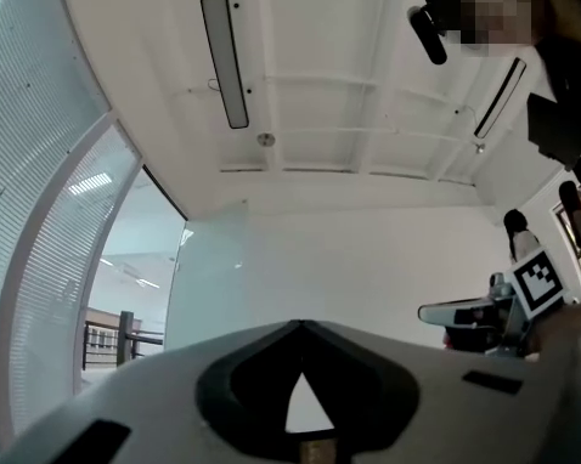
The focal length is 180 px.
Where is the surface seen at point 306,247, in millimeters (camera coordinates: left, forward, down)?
(-191, 2133, 180)

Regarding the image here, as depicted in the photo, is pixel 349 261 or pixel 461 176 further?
pixel 461 176

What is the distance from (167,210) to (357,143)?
3.285m

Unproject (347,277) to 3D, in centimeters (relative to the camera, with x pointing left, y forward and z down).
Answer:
(-62.0, 192.5, 50.7)

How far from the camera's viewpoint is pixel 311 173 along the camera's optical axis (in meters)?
3.019

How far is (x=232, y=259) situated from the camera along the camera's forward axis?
5.286 feet

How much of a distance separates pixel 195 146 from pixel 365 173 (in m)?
2.669

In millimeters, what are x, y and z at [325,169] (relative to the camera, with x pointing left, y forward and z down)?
(-594, 3034, -1093)

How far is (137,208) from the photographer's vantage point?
2.851 metres

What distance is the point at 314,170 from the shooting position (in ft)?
9.983

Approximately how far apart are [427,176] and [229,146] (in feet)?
12.065

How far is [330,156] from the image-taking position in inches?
114.64

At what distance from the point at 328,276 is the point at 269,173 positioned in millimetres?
2018

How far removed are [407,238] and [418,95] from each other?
6.573 ft

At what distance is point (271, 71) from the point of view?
5.694ft

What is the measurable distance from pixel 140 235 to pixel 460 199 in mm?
5762

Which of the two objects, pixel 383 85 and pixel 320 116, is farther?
pixel 320 116

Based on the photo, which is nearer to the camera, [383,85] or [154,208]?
[383,85]

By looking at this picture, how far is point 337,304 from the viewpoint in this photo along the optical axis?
1.786m

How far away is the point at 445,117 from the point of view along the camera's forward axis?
195.9 cm

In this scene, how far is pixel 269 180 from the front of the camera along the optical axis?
2959mm
